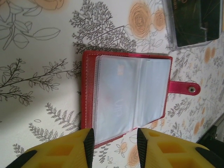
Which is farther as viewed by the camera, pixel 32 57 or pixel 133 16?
pixel 133 16

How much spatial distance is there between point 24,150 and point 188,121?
344 mm

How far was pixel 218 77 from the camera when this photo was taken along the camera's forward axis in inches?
17.16

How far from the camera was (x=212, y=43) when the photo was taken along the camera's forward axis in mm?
346

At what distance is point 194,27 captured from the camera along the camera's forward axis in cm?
19.1

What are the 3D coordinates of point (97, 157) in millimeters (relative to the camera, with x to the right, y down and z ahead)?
(-19, 87, 161)

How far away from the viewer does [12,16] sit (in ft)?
0.294

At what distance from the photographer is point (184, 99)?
294 mm

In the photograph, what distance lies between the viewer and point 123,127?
0.167 metres

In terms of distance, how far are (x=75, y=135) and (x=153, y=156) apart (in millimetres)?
44

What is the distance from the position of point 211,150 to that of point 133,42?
45.9 centimetres

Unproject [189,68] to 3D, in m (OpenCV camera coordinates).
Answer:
(0.158, -0.034, 0.281)

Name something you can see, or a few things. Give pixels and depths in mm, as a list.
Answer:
- open red card holder (126, 94): 159 mm
- table (35, 35): 99 mm

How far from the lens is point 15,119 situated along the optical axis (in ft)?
0.333

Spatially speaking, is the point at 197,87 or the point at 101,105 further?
the point at 197,87

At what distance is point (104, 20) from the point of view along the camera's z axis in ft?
0.439

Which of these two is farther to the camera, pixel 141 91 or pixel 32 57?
pixel 141 91

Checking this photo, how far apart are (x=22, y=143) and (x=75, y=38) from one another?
0.096 m
